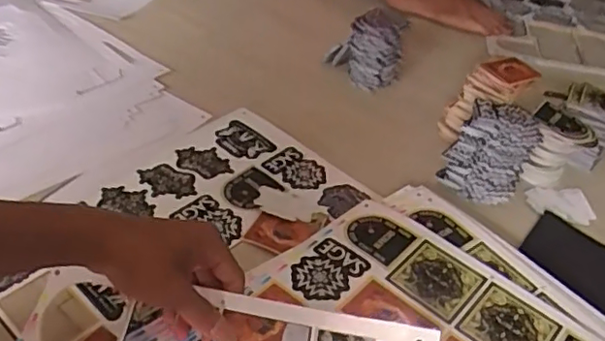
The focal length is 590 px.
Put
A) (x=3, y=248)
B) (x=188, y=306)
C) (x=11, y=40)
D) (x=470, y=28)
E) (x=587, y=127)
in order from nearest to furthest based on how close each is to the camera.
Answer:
(x=3, y=248)
(x=188, y=306)
(x=587, y=127)
(x=11, y=40)
(x=470, y=28)

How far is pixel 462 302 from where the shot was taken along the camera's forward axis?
0.553 m

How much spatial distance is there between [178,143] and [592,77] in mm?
656

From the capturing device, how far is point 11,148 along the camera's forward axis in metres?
0.699

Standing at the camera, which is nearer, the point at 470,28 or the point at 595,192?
the point at 595,192

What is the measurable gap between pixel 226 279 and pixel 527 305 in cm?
29.0

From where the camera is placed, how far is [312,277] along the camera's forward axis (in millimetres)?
560

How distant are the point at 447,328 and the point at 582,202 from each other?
295 millimetres

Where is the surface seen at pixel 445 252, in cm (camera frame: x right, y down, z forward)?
(14.4, 8.2, 59.4)

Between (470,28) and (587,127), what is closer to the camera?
(587,127)

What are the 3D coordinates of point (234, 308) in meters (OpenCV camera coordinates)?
(-0.053, 0.107, 0.456)

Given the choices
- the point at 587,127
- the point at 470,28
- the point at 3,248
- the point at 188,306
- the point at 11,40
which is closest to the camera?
the point at 3,248

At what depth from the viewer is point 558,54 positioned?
1000 mm

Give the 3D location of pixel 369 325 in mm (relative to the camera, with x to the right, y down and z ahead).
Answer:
(49, 111, 426)

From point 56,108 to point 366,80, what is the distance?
430mm

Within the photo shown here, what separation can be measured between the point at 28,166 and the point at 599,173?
70.5cm

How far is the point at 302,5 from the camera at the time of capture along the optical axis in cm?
99.6

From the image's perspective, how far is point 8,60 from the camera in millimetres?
797

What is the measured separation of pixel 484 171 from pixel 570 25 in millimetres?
525

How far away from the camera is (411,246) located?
23.43 inches

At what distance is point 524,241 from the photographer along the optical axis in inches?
26.00

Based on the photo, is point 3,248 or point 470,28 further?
point 470,28

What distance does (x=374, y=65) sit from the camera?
2.780ft
